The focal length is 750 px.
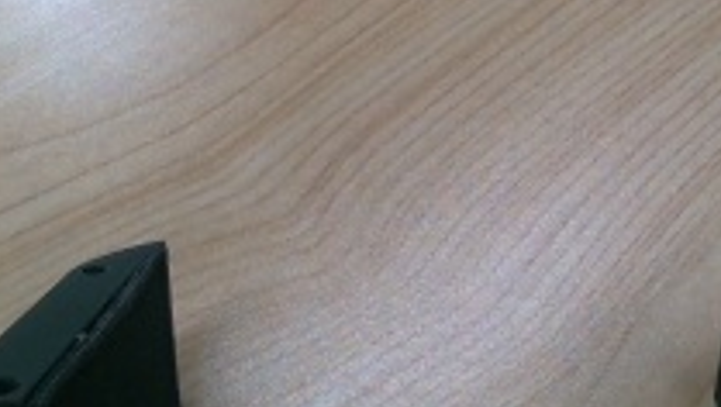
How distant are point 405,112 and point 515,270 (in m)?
0.034

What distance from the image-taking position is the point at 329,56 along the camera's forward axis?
0.135 metres

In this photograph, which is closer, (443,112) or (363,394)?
(363,394)

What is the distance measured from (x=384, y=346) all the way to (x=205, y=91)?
5.6 centimetres

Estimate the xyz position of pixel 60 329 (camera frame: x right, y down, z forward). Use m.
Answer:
(-0.029, 0.012, 0.072)

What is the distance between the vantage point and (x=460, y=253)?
0.371ft

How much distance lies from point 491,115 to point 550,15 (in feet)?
0.088

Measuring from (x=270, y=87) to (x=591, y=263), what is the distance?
0.061 meters

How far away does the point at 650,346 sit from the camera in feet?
0.342

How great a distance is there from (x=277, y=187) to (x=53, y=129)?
4.0cm

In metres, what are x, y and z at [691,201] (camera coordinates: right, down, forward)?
(0.052, 0.000, 0.117)

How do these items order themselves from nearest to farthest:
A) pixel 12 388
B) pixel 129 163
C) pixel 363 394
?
pixel 12 388 < pixel 363 394 < pixel 129 163

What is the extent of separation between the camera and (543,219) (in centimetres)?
11.6

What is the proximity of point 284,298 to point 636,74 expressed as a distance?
7.3 cm

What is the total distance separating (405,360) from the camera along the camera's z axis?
0.104 meters

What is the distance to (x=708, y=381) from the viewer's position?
101 millimetres

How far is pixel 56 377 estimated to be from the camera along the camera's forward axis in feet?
0.215

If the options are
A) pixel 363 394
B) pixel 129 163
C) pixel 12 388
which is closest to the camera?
pixel 12 388

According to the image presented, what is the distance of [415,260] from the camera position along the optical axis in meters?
0.113

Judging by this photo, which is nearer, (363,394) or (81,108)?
(363,394)

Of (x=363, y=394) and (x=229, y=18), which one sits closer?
(x=363, y=394)

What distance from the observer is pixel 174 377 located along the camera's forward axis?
101 millimetres

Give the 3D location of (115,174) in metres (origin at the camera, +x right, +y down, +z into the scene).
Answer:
(-0.039, -0.005, 0.123)
